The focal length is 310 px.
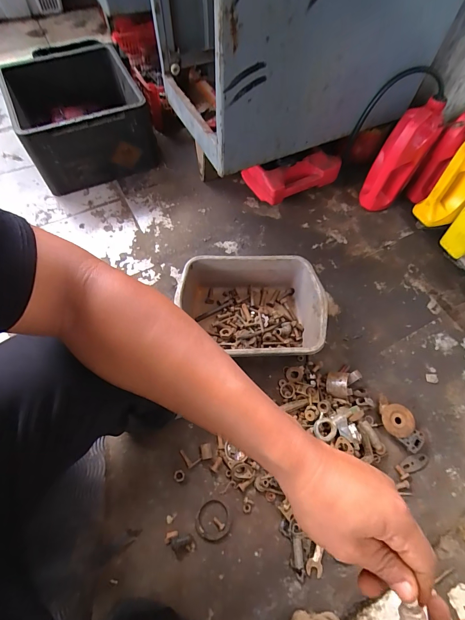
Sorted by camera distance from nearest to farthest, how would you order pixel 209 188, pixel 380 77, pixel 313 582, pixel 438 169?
pixel 313 582 → pixel 380 77 → pixel 438 169 → pixel 209 188

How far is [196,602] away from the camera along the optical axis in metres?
0.558

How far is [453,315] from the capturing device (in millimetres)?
832

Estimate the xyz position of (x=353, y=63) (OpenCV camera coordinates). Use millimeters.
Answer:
(254, -518, 653)

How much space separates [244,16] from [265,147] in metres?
0.301

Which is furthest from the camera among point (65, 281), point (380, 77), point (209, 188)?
point (209, 188)

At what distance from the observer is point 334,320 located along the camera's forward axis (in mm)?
825

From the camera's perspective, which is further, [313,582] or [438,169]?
[438,169]

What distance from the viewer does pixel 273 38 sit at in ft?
1.825

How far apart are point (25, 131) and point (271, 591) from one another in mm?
1131

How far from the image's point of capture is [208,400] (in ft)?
0.775

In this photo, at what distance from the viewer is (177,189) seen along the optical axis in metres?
0.987

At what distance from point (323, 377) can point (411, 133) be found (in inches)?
24.39

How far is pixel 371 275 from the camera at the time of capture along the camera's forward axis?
35.00 inches

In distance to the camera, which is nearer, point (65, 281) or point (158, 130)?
point (65, 281)

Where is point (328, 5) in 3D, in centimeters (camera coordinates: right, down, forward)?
(16.2, -51.1, 52.1)

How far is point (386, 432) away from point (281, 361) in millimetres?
281

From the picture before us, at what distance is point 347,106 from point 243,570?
1028 mm

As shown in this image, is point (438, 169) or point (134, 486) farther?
point (438, 169)

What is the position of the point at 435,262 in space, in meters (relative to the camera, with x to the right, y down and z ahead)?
(0.589, -0.137, 0.897)

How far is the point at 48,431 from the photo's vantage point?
12.40 inches

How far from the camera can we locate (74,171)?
0.852 metres

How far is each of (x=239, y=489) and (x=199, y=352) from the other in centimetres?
52.0
